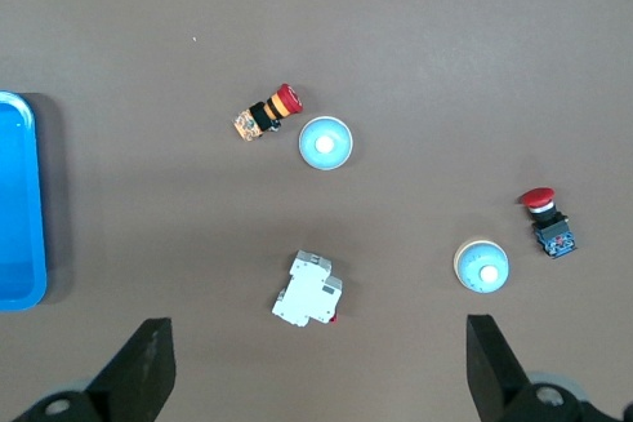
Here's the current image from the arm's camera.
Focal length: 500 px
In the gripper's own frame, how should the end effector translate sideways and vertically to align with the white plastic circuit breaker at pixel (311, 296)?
Move 3.3 cm left and 16.7 cm down.
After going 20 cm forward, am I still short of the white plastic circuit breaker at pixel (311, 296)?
yes
